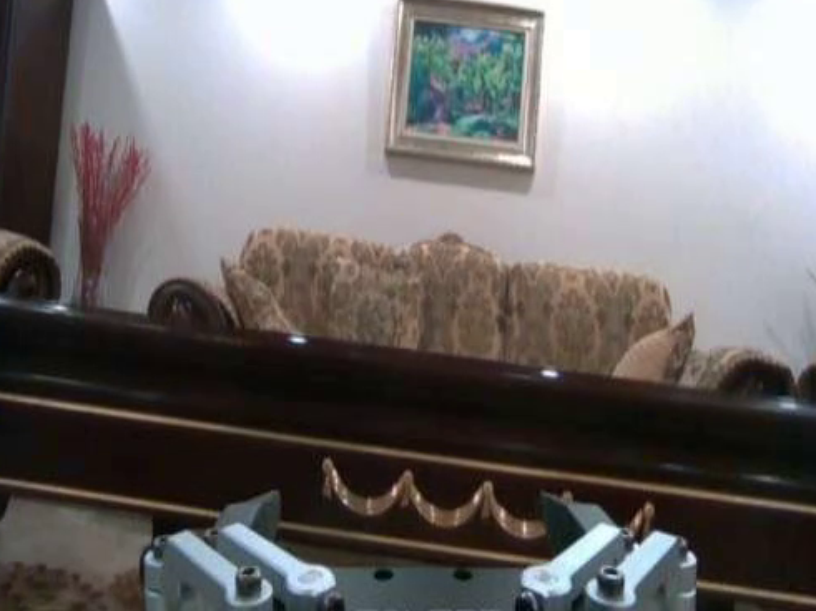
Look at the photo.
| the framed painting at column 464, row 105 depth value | 282 cm. |
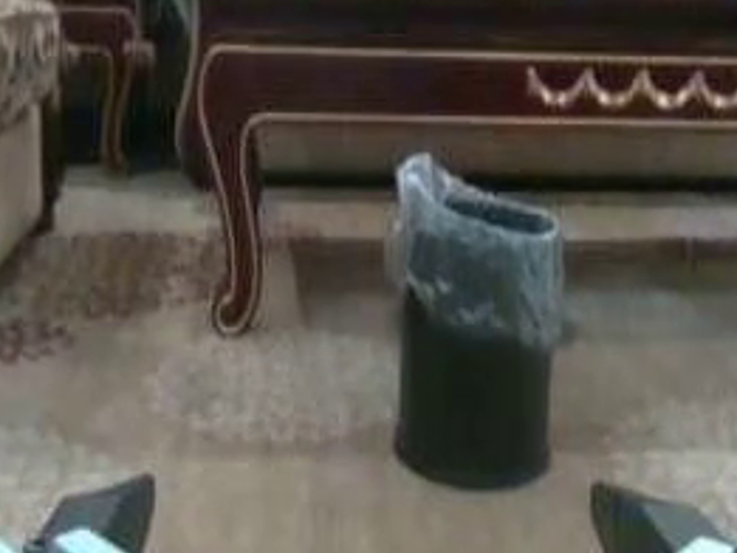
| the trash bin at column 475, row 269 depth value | 117 cm. |
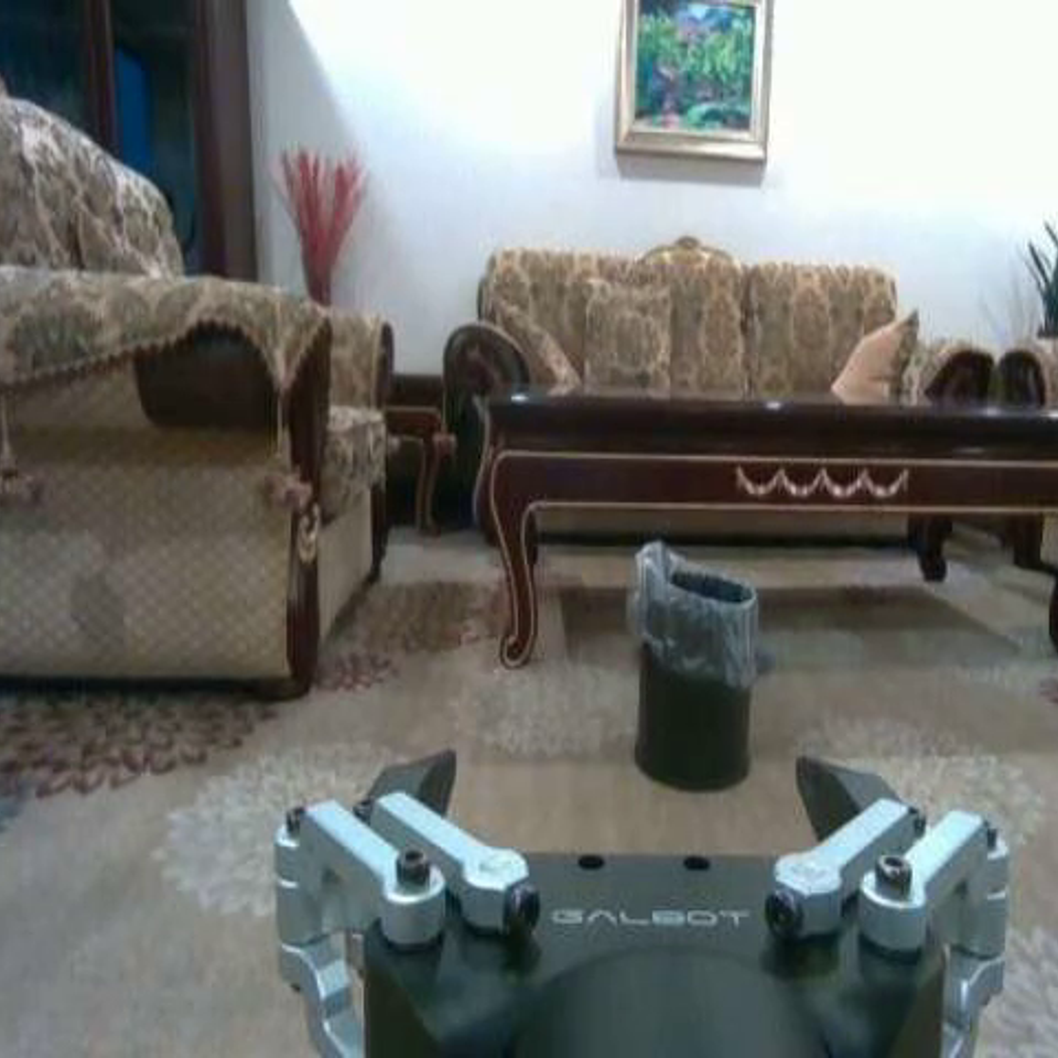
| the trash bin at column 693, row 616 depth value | 124 cm. |
